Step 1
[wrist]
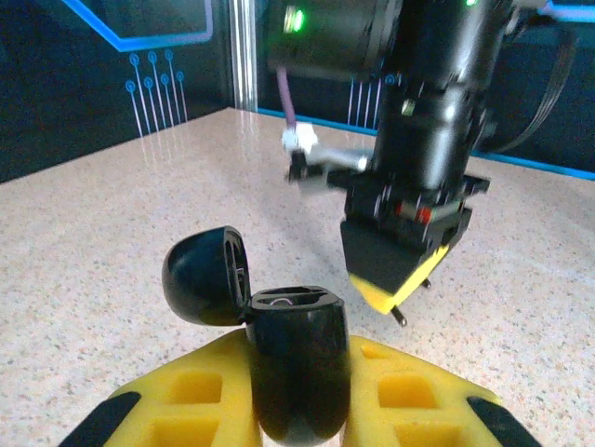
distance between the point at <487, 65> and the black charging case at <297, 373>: 7.5 in
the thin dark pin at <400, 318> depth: 10.1 in
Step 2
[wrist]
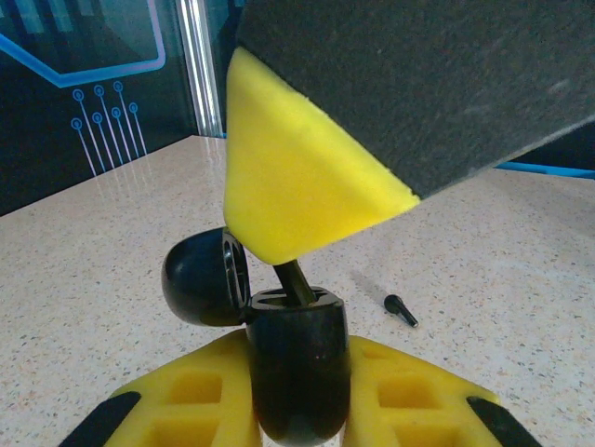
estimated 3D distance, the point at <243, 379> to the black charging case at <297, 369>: 0.4 in
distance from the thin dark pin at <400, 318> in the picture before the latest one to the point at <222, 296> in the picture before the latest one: 8.5 in
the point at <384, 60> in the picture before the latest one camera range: 7.9 in
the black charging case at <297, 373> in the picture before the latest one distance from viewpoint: 2.4 in
